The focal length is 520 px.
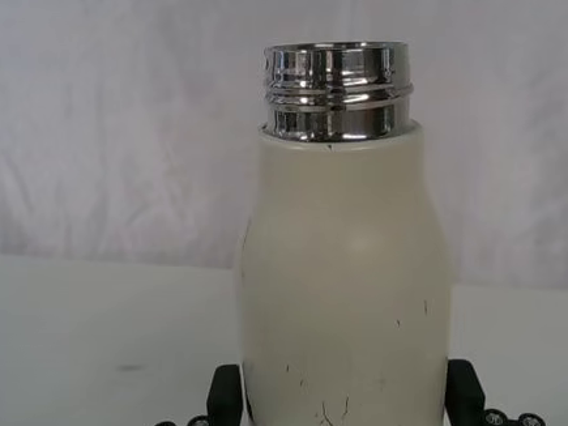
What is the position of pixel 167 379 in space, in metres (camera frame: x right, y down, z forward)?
(-0.081, 0.117, 0.368)

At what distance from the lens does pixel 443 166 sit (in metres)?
0.493

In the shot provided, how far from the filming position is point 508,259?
1.660ft

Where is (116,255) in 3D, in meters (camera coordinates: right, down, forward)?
(-0.201, 0.052, 0.641)

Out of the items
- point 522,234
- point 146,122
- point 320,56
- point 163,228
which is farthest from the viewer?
point 163,228

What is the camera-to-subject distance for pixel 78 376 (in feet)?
1.243

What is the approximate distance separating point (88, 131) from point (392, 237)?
531 mm

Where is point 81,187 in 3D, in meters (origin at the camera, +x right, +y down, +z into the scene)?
(-0.236, -0.030, 0.622)

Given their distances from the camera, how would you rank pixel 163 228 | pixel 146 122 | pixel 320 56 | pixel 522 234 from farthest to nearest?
1. pixel 163 228
2. pixel 146 122
3. pixel 522 234
4. pixel 320 56

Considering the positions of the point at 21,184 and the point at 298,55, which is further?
the point at 21,184

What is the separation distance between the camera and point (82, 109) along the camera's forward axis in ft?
1.919

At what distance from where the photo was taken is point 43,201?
644 millimetres

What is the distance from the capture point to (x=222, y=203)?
57.6 centimetres

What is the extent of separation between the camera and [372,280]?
0.428 feet

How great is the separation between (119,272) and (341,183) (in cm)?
45.3

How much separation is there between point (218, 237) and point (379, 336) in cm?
46.9

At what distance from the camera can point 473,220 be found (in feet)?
1.649

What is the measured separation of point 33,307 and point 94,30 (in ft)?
0.937

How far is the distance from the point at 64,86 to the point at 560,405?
560 millimetres

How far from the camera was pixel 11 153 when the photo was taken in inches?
24.93

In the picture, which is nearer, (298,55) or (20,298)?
(298,55)

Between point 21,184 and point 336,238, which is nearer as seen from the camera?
point 336,238

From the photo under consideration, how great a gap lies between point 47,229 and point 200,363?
14.51 inches
